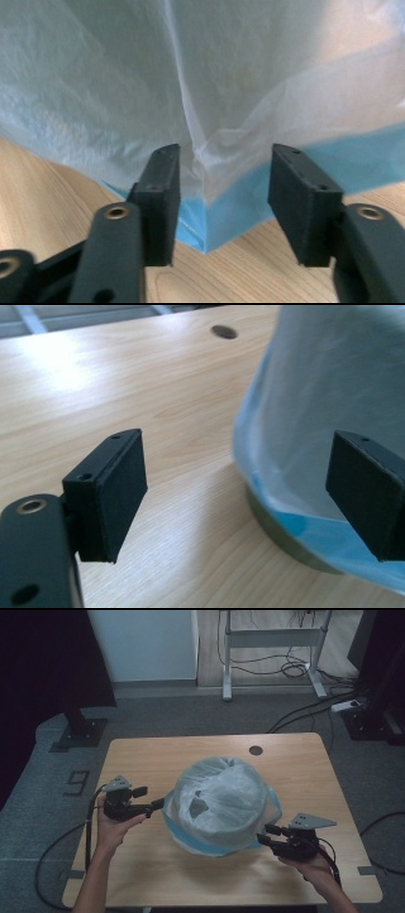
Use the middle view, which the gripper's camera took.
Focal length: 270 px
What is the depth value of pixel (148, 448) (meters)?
~0.290 meters

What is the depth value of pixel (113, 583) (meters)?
~0.205 meters

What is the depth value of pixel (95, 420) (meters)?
~0.302 meters

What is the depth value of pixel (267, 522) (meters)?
~0.238 meters

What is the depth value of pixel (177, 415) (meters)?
~0.329 meters

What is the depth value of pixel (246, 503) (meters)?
~0.266 meters

